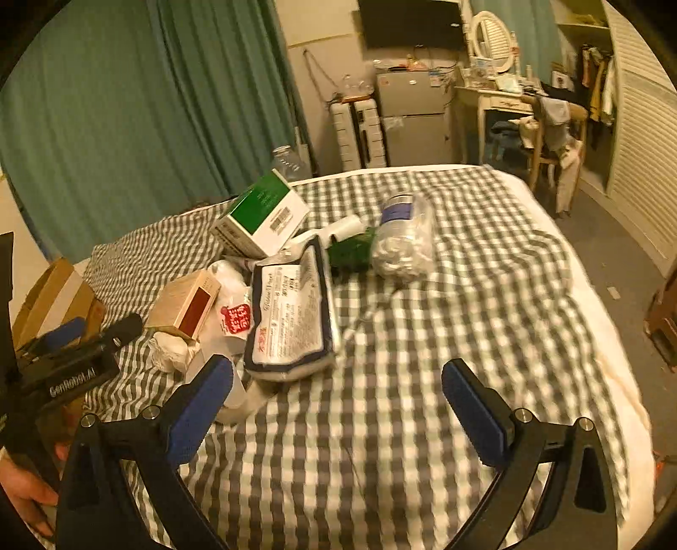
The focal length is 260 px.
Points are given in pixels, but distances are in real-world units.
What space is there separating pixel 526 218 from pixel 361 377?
0.967 feet

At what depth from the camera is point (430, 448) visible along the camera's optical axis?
150 mm

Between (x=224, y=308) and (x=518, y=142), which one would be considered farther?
(x=518, y=142)

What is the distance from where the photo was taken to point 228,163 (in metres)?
1.881

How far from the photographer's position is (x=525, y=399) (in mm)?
148

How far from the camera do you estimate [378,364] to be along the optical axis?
0.660 feet

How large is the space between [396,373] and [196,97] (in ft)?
7.524

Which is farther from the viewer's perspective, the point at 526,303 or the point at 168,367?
the point at 168,367

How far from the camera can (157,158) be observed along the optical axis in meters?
1.289

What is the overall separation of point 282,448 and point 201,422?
0.407 feet

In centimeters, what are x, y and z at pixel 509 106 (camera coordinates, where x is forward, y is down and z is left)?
(104.2, -107.2, -103.7)

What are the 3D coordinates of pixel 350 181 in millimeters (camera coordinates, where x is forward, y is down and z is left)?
(392, -162, -19)

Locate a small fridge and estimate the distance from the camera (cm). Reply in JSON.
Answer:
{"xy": [412, 114], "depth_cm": 126.6}

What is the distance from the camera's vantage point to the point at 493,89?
108.4cm

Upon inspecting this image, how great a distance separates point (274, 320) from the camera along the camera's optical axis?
204mm

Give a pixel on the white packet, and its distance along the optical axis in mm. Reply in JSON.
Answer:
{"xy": [292, 317], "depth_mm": 202}

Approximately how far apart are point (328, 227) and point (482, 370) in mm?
225

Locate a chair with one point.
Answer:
(577, 112)

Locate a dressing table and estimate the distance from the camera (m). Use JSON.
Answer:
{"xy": [495, 105], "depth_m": 1.074}

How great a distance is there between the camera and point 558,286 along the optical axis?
0.607 ft

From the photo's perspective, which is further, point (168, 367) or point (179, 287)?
point (179, 287)
